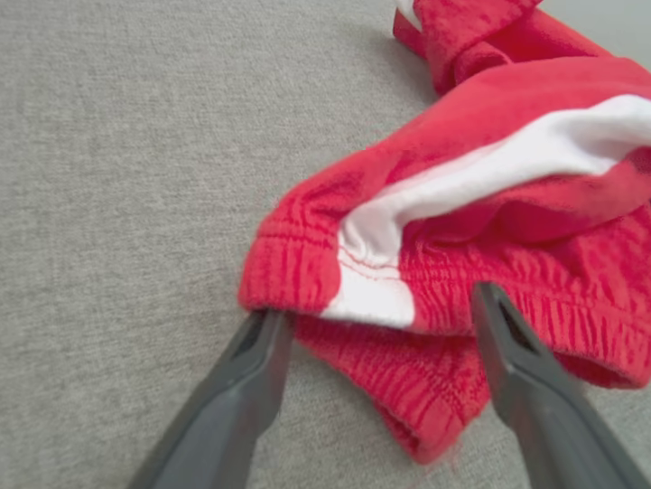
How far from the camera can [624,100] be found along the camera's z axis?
11.6 cm

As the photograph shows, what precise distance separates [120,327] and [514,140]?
11.6 centimetres

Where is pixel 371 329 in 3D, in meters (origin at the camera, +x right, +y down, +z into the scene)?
(0.013, 0.024, 0.122)

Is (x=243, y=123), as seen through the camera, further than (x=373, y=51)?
No

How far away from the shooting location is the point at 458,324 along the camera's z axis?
0.112 metres

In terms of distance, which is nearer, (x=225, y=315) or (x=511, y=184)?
(x=511, y=184)

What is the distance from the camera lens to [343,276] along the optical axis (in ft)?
0.338

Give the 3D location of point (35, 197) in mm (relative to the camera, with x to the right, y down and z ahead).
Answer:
(-83, -13, 140)

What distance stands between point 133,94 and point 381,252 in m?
0.120

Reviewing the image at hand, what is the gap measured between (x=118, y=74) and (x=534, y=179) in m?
0.155

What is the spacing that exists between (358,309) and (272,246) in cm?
2.4

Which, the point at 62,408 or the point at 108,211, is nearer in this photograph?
the point at 62,408

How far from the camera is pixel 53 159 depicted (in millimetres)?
149

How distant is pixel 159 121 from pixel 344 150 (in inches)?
2.74

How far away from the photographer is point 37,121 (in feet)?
0.511

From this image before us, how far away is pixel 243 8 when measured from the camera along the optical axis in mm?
236

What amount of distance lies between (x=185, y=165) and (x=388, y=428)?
11.0 centimetres

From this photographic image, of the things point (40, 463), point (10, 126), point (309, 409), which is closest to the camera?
point (40, 463)

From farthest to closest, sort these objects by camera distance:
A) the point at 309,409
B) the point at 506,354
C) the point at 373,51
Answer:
1. the point at 373,51
2. the point at 309,409
3. the point at 506,354

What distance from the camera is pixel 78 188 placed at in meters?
0.145

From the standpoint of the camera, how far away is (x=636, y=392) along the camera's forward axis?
0.163m

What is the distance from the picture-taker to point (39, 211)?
138 millimetres

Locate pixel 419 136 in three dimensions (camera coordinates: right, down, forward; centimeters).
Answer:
(2.4, -2.8, 11.3)
